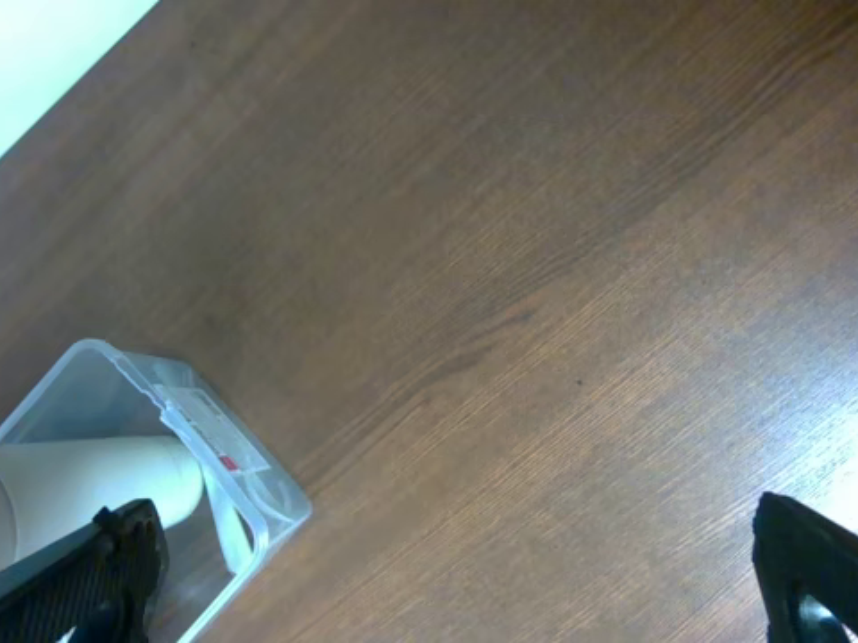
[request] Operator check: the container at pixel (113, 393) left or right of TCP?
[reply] It's left for the container at pixel (113, 393).
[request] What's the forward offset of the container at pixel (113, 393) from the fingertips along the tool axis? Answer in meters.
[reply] Close to 0.289 m.
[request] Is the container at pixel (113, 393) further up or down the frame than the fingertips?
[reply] The container at pixel (113, 393) is further up in the frame.
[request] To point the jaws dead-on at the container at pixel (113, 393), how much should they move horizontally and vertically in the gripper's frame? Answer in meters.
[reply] Shift 0.244 m left and 0.154 m down.
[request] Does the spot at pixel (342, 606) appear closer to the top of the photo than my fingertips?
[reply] No.
